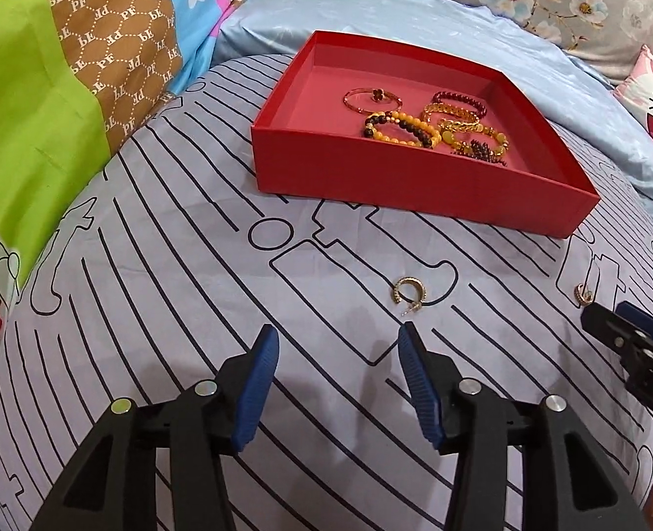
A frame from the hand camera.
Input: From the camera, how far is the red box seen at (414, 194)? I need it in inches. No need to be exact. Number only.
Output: 7
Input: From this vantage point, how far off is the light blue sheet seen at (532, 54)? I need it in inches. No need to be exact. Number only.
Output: 20
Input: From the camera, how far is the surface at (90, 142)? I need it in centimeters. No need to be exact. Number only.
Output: 18
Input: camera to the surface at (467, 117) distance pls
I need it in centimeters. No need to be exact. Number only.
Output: 27
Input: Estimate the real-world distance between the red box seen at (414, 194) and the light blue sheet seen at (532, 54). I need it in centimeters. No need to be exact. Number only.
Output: 78
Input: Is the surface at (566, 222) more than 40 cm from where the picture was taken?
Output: Nope
